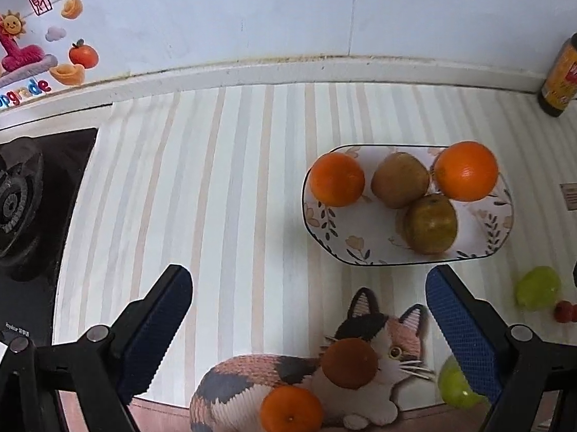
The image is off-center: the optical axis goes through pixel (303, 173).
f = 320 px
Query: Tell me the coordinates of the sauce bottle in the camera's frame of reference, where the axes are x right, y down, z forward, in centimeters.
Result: (45.4, -14.6, 44.1)
